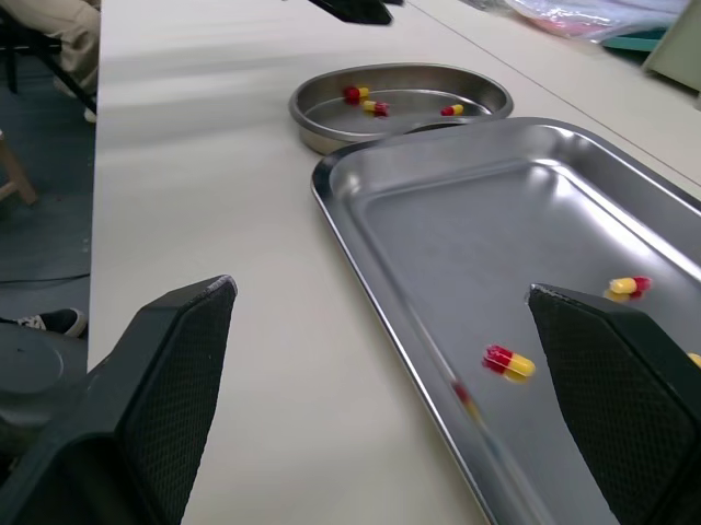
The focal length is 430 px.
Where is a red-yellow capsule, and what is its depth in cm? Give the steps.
Location: (500, 360)
Endpoints: (485, 352), (530, 375)
Size in pixels = √((530 − 485)² + (375 − 352)²) = 51 px
Real size ≈ 2.1 cm
Depth = focal length × real size ÷ size in pixels = 430 × 2.1 ÷ 51 = 17.7 cm
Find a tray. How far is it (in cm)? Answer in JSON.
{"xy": [417, 90], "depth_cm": 38.4}
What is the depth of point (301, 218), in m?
0.26
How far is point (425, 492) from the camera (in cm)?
14.9
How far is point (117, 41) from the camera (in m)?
0.47
